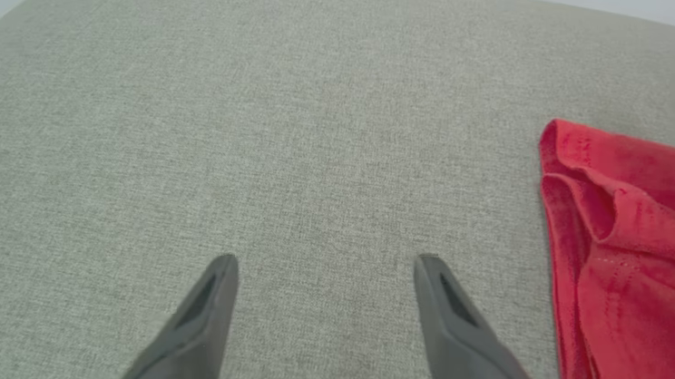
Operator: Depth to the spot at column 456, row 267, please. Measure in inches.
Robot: about 7.4in
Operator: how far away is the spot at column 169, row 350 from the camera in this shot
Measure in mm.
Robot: about 73mm
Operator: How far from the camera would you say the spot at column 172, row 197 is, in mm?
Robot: about 201mm
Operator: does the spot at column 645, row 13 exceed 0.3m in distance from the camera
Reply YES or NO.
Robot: YES
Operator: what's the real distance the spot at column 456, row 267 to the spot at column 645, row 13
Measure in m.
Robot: about 0.550m
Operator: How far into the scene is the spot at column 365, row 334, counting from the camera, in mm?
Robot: about 168mm
